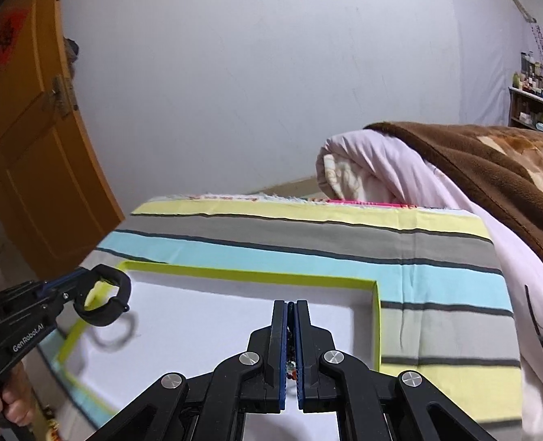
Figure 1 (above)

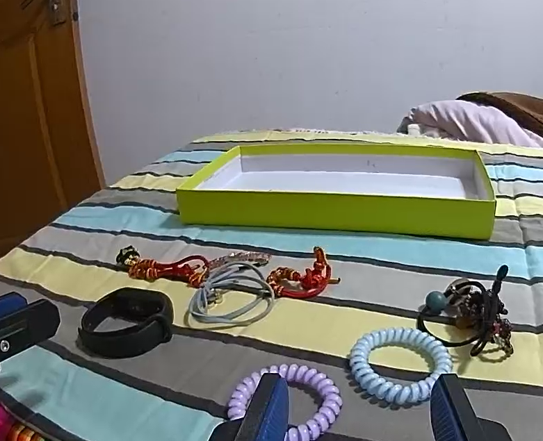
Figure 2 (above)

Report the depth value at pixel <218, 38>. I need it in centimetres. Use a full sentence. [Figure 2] In camera coordinates, pixel <218, 38> has a depth of 136.7 centimetres.
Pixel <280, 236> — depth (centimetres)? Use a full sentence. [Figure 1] Along the camera's viewing axis, pixel <280, 236> is 28.7 centimetres out.
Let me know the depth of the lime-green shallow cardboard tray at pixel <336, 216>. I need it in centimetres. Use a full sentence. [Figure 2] Judging by eye, the lime-green shallow cardboard tray at pixel <336, 216> is 34.5 centimetres from the camera.
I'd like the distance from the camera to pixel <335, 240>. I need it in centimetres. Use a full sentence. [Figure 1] The estimated depth of pixel <335, 240> from the camera is 26.3 centimetres.
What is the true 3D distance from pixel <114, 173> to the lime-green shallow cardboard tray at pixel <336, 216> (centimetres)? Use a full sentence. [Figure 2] The lime-green shallow cardboard tray at pixel <336, 216> lies at a distance from pixel <114, 173> of about 136.9 centimetres.
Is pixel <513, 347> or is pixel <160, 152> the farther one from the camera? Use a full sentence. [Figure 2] Between pixel <513, 347> and pixel <160, 152>, the one lying at greater depth is pixel <160, 152>.
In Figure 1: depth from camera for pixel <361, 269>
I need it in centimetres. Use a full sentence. The camera is separated from pixel <361, 269> by 22.4 centimetres.
